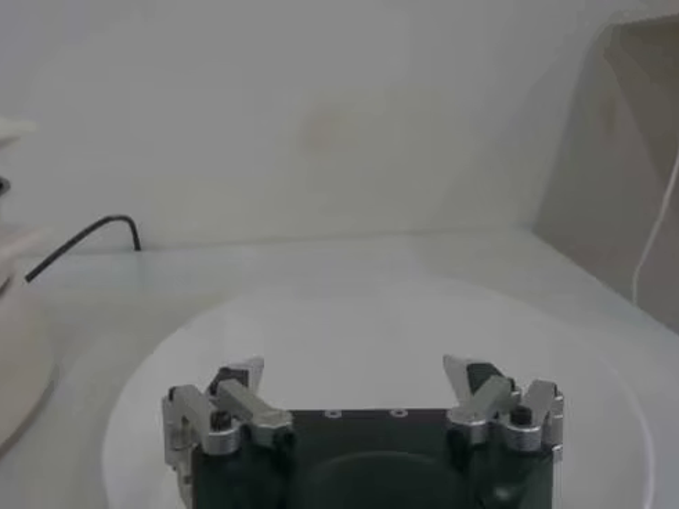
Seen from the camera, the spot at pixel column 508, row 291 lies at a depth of 0.457m.
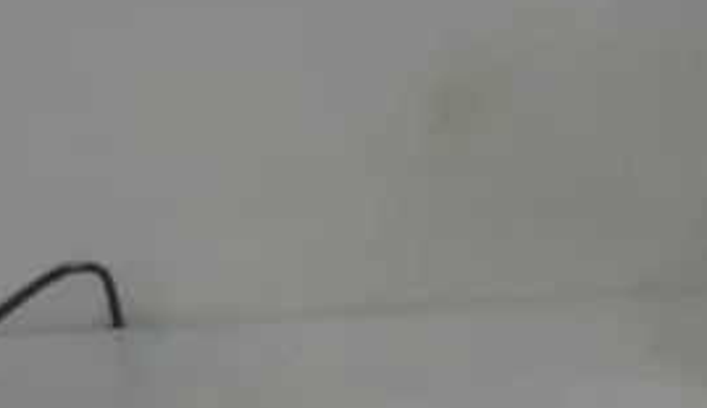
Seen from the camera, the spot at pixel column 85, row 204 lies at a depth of 0.619m.
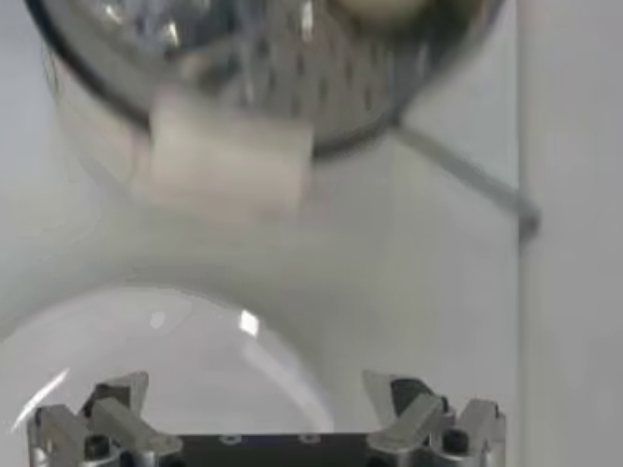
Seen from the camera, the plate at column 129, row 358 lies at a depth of 0.407m.
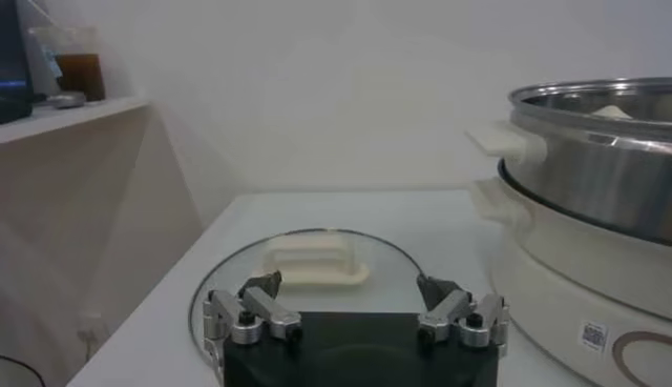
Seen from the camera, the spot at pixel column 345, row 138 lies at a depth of 0.675m.
